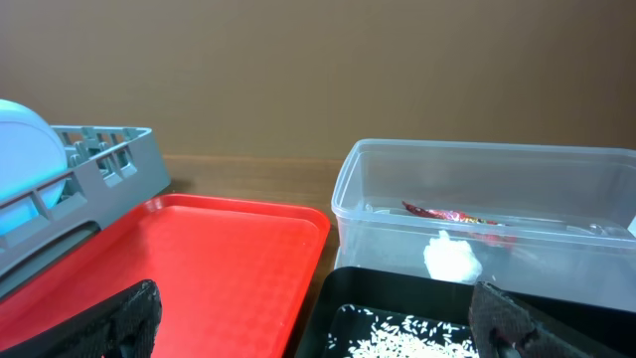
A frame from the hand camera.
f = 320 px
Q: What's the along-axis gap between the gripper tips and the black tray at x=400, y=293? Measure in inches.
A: approx. 6.1 inches
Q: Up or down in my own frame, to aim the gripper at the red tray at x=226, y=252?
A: down
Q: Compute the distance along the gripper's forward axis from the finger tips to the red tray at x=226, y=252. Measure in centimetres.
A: approx. 25.1 centimetres
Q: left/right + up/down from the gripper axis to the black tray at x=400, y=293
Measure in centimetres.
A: right: 7.9 centimetres, down: 14.9 centimetres
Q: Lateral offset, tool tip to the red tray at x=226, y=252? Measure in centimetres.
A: left: 11.1 centimetres
